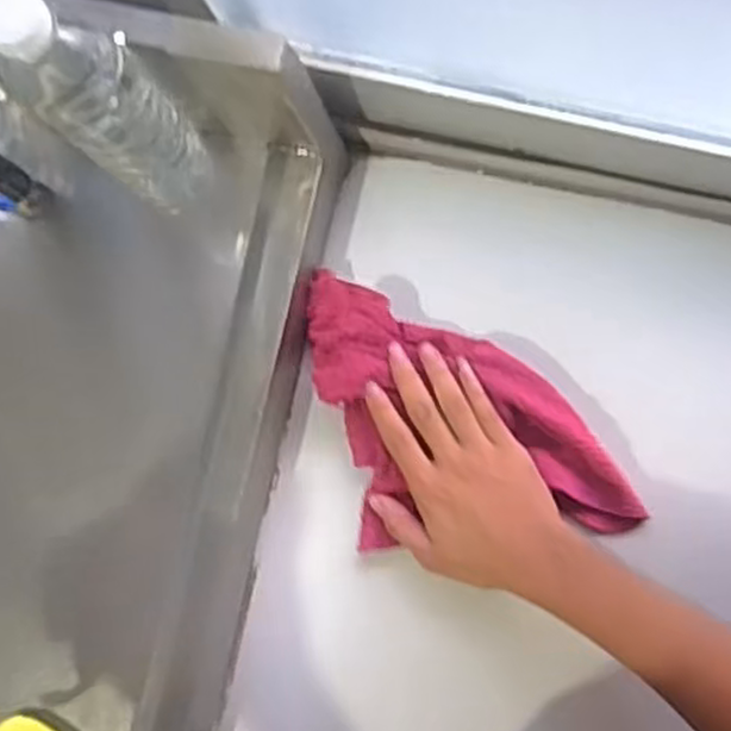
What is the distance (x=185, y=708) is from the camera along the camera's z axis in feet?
1.848

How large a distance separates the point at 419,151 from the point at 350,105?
0.183 feet

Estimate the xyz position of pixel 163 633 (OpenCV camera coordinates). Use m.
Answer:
(-0.125, 0.178, 0.576)

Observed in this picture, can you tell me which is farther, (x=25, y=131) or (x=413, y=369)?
(x=25, y=131)

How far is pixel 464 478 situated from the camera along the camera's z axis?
0.553m

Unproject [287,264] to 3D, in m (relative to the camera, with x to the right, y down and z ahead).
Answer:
(-0.044, -0.062, 0.610)

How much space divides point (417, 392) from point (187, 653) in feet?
0.742

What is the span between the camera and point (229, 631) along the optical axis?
1.946ft

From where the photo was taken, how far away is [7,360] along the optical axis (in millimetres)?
696

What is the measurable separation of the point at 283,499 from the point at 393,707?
164mm

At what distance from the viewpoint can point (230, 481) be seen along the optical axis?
58.6 centimetres

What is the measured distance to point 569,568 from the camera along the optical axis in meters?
0.497

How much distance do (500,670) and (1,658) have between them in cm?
32.8

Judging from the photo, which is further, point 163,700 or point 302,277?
point 302,277

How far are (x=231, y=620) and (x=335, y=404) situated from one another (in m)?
0.164

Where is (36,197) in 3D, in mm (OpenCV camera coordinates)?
(-208, -105, 657)

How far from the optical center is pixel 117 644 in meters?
0.583

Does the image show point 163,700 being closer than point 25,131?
Yes

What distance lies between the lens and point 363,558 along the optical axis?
0.593 meters

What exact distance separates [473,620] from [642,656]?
13.7 centimetres

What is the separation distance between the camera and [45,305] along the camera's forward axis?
2.356 ft
